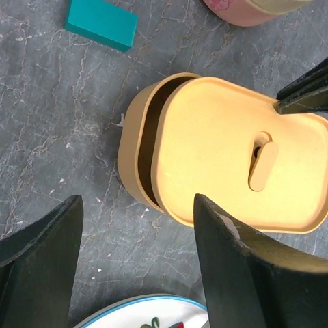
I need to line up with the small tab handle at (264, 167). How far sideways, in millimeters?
96 millimeters right
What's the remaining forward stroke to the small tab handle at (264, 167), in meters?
0.060 meters
